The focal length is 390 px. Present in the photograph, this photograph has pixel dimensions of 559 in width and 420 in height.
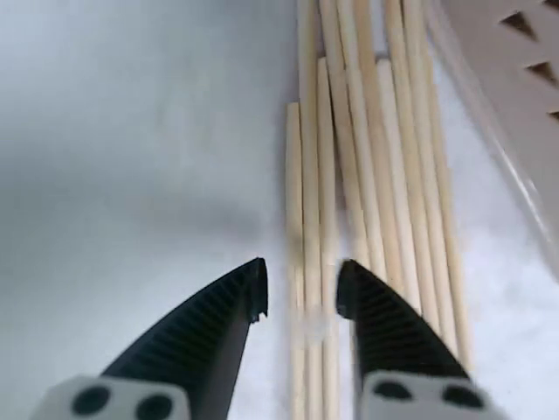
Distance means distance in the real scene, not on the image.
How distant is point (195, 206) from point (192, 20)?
59 millimetres

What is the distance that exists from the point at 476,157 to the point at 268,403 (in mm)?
119

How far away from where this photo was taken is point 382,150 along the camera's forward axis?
0.452 ft

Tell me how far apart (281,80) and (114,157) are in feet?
0.196

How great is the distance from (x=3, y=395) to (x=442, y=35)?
191 millimetres

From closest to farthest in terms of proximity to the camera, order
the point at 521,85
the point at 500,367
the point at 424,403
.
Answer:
the point at 424,403, the point at 521,85, the point at 500,367

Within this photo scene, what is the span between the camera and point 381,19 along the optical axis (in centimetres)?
13.3

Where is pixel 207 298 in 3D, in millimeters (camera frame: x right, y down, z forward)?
(-22, 24, 108)

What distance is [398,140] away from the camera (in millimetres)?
139

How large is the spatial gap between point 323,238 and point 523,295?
0.085 meters

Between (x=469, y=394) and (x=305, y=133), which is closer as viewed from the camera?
(x=469, y=394)

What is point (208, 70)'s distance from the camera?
0.418 feet

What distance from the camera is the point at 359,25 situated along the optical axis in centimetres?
13.0

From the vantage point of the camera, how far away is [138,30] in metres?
0.123

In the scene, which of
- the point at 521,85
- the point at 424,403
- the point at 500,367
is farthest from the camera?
the point at 500,367

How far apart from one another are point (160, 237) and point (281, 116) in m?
0.057

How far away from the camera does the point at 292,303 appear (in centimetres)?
14.2

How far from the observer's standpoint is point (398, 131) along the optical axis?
0.139 metres

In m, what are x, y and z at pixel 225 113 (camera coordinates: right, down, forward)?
(-0.021, -0.032, 0.130)

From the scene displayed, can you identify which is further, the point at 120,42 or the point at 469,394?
the point at 120,42

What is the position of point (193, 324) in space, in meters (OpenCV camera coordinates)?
(-0.023, 0.028, 0.098)

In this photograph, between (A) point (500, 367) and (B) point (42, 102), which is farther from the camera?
(A) point (500, 367)

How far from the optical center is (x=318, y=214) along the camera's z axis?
139 mm
